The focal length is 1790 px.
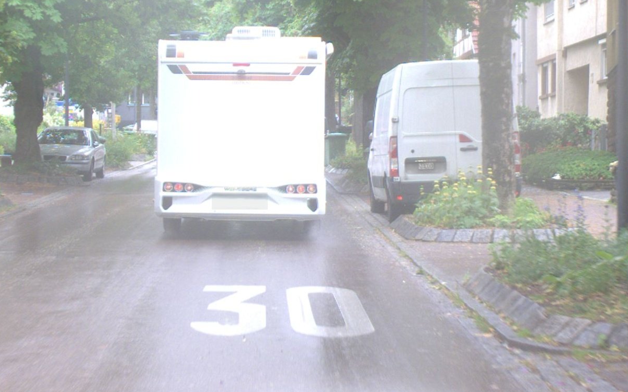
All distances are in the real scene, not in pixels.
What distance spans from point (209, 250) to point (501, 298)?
26.5ft

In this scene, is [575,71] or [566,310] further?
[575,71]

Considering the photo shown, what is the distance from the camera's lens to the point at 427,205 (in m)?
28.0

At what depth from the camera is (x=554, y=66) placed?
207ft

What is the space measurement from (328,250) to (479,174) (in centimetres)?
290

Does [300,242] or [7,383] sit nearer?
[7,383]

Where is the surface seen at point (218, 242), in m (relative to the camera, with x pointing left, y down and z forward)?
(1.23, 0.59, 23.03)

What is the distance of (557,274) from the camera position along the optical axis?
15136mm

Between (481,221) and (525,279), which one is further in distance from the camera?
(481,221)

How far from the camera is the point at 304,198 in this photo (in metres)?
22.9

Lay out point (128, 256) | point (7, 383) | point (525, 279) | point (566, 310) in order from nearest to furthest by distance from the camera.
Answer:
point (7, 383), point (566, 310), point (525, 279), point (128, 256)

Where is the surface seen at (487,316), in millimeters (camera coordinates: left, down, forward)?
(-1386, 954, 14367)

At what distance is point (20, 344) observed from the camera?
12324 millimetres

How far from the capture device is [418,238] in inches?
931

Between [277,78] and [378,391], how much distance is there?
510 inches

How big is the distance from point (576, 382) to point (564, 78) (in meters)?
51.0

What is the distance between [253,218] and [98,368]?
39.6ft

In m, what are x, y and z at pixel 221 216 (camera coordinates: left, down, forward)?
(1.18, 0.26, 22.97)

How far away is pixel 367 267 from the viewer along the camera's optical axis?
1904 centimetres

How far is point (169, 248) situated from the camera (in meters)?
22.1

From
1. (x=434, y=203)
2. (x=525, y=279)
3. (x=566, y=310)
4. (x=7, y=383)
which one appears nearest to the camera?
(x=7, y=383)

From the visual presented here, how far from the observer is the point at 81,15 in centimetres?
4656

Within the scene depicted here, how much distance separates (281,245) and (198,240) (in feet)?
3.58
